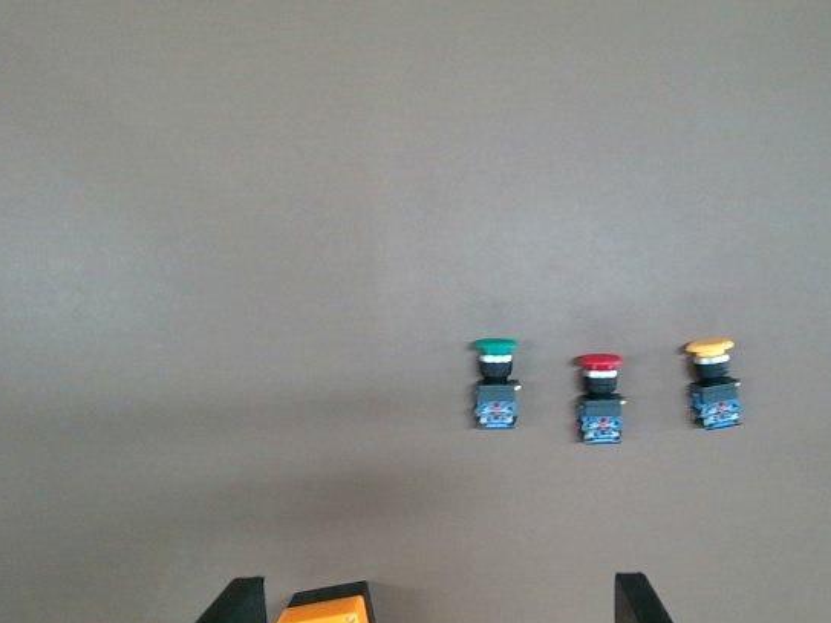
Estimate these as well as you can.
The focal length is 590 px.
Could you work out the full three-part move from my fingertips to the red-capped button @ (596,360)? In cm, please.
right 11.6, up 2.6, forward 36.0
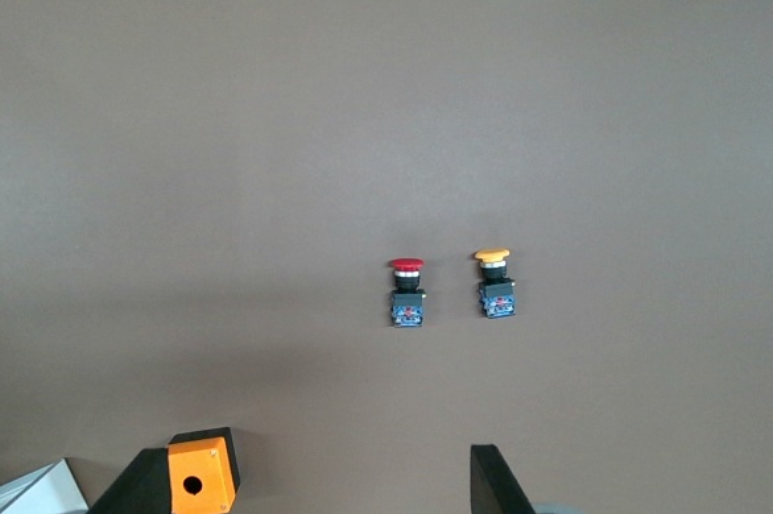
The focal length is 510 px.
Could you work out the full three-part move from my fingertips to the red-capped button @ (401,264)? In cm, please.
right 6.9, up 1.7, forward 42.7
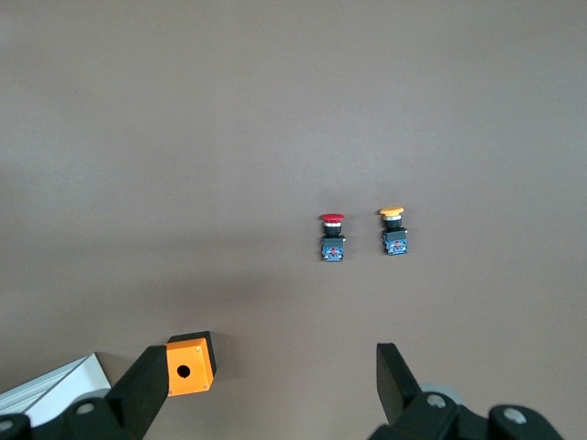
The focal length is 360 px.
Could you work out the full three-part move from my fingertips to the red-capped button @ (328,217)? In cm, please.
right 7.0, up 1.7, forward 42.8
